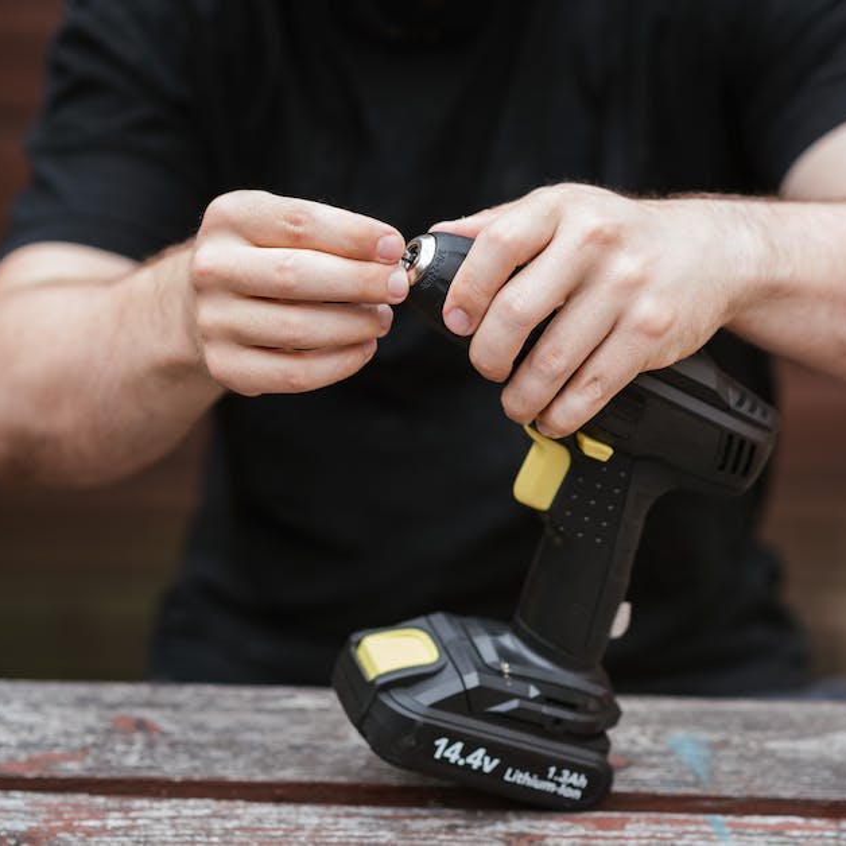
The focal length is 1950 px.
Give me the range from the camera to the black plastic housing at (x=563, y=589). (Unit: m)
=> approximately 0.787 m
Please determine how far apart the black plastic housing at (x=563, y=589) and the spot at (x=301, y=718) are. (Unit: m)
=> approximately 0.142 m
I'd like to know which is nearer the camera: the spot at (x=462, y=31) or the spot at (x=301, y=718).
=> the spot at (x=301, y=718)
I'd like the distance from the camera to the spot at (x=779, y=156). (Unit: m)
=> approximately 0.992 m
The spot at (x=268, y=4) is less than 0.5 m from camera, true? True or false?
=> false
